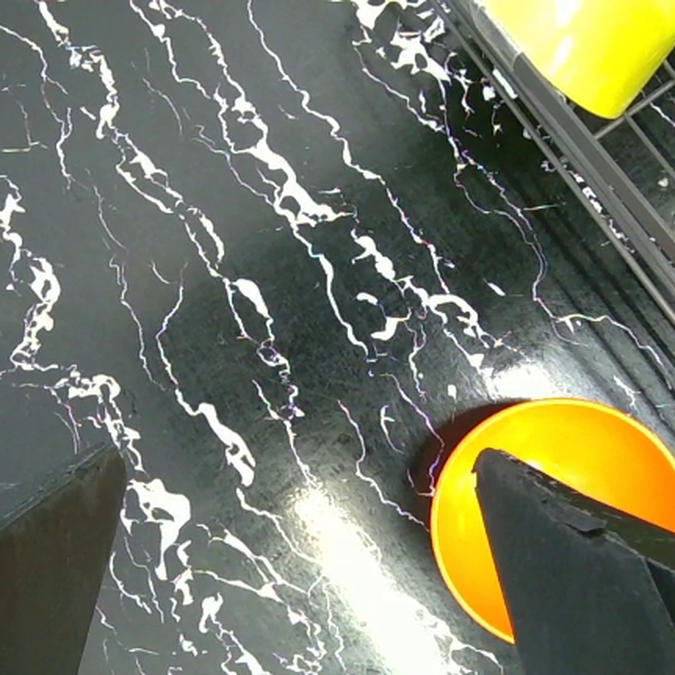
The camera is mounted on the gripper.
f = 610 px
How far must you still advance to be level with the orange bowl @ (586,445)? Report lengths in inches. Digits only. -> 3.4
Does the orange bowl @ (586,445) appear on the right-hand side relative to the gripper? (yes/no) -> Yes
